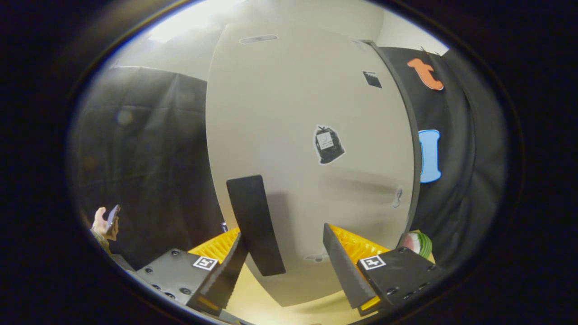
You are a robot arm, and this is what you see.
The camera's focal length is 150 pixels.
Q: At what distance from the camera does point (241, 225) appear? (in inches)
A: about 4.8 inches
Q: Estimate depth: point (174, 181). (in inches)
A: about 21.9 inches
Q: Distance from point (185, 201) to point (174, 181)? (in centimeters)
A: about 13.0 centimeters
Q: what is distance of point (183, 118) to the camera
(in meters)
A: about 0.594 meters
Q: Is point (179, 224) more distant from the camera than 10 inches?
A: yep
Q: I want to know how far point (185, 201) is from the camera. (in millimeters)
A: about 595 millimeters
